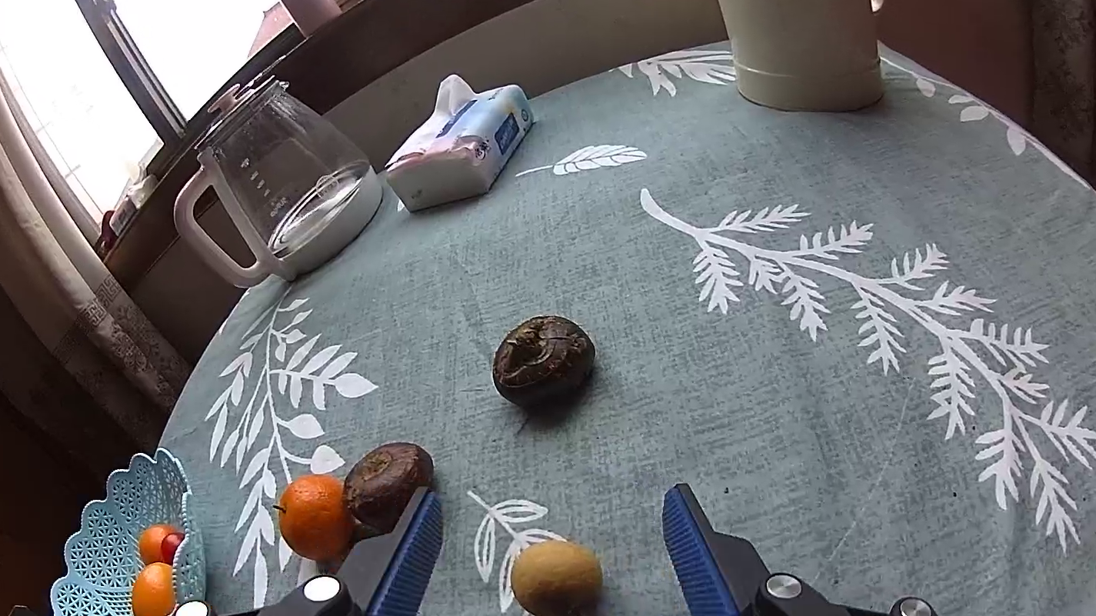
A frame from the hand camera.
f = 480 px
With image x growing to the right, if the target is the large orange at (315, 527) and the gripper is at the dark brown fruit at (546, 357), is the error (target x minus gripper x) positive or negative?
negative
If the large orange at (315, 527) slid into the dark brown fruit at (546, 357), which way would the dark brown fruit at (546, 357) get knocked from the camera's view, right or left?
right
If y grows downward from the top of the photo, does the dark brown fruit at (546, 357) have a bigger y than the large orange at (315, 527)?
no
